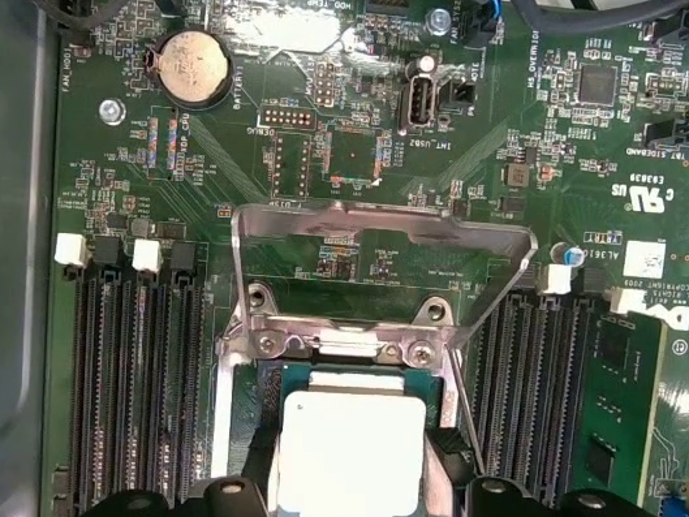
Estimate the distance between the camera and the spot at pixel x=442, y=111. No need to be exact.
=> 6 in.
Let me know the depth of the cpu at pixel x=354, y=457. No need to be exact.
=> 6 in.
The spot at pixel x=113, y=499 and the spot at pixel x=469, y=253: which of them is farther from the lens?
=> The spot at pixel x=469, y=253.
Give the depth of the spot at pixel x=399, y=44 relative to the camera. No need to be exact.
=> 6 in.
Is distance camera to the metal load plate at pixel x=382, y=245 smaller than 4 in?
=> No.
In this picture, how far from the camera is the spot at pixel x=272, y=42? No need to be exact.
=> 6 in.
